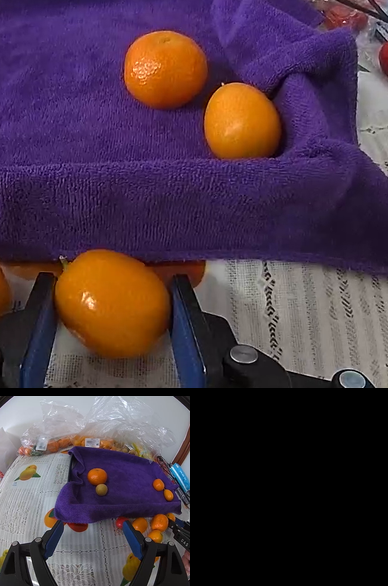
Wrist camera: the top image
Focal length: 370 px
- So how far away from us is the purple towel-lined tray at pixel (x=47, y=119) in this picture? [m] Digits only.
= 0.173
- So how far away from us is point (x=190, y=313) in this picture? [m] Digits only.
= 0.096
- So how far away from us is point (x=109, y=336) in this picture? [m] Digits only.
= 0.096
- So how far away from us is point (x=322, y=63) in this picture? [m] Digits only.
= 0.148
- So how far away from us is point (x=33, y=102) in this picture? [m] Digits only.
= 0.179
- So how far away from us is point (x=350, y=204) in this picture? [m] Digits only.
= 0.125
